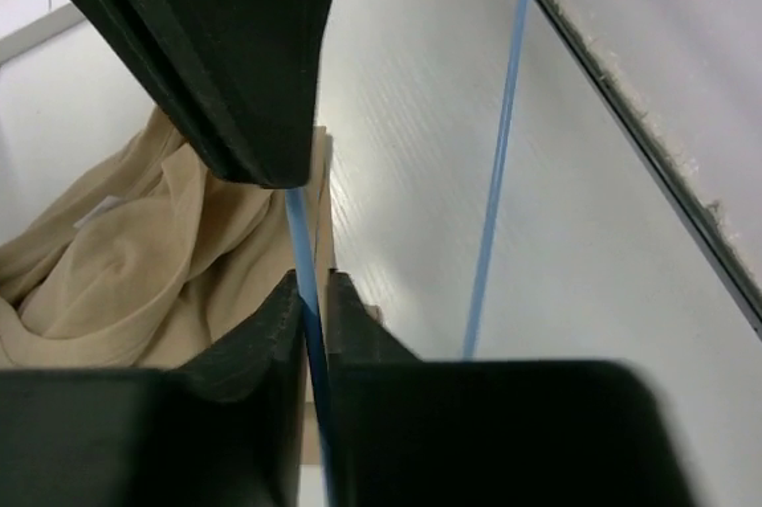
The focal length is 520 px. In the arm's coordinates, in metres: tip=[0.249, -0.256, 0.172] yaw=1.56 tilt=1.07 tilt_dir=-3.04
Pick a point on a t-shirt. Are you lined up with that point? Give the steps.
T-shirt: at (113, 261)
Spot straight below the gripper: (319, 286)
Error right in the image ≈ -0.144 m
Error up in the image ≈ 0.024 m
Image right, in the arm's axes = (cos(yaw), sin(yaw)) = (cos(1.56), sin(1.56)) = (0.011, 1.000)
Image up, in the arm's axes = (-sin(yaw), cos(yaw)) = (-1.000, 0.011)
Move = error right · image right + error up · image up = -0.144 · (0.011, 1.000) + 0.024 · (-1.000, 0.011) = (-0.026, -0.144) m
Target = tip + move = (0.249, -0.256) + (-0.026, -0.144) = (0.223, -0.400) m
Distance to move = √((-0.026)² + (-0.144)²) = 0.146 m
Lined up (within 0.02 m)? 0.146 ≥ 0.02, so no
